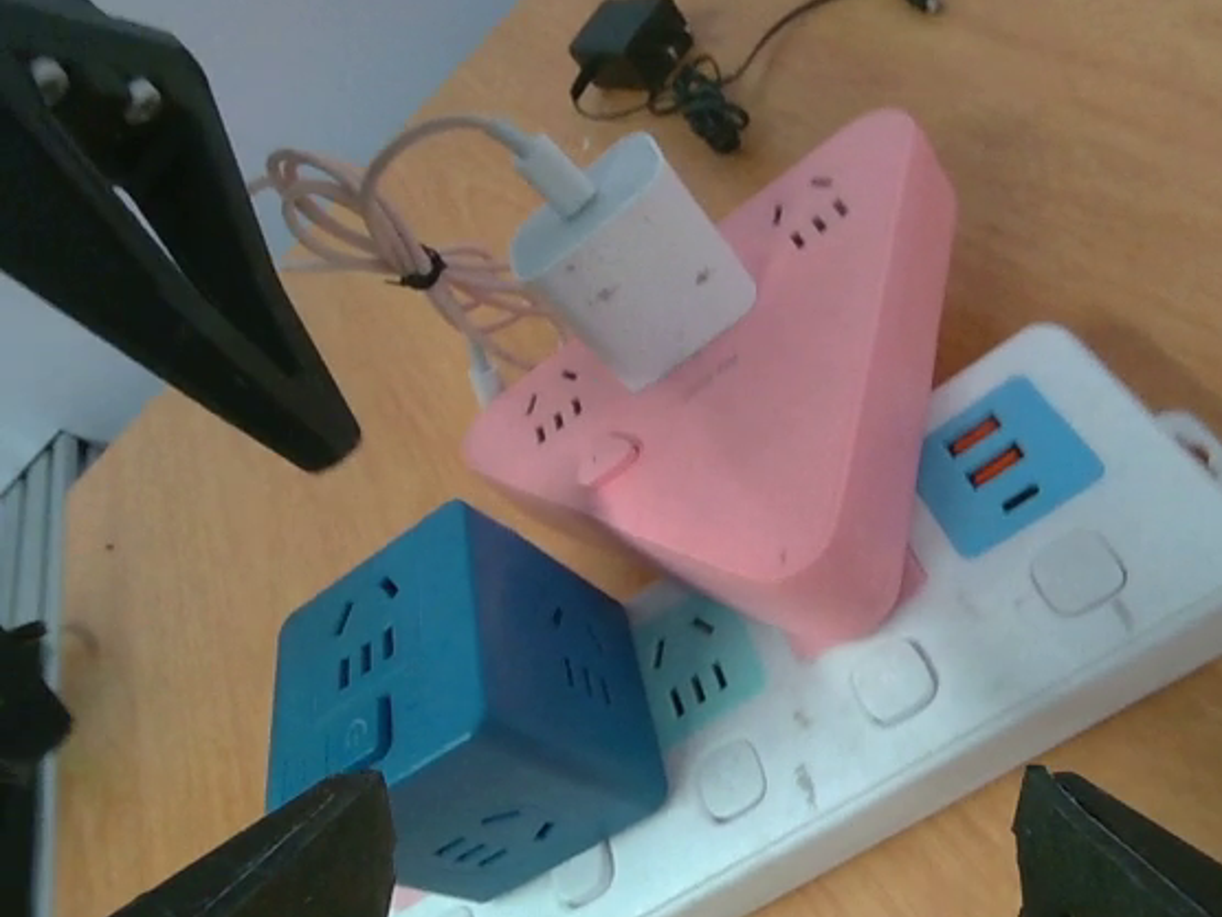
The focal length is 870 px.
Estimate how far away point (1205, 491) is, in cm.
16.0
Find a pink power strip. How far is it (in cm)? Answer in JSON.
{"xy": [759, 473], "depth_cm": 18.1}
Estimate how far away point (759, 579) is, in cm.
16.6
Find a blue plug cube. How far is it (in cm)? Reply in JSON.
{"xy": [462, 667], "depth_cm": 15.8}
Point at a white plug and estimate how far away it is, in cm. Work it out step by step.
Pixel: (638, 271)
Endpoints: (582, 204), (703, 343)
Size in the image = √((703 - 582)² + (343 - 204)²) = 184 px
True size ≈ 4.3 cm
Depth = focal length · true size / size in the image = 870 · 4.3 / 184 = 20.3 cm
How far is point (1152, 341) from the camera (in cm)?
21.2
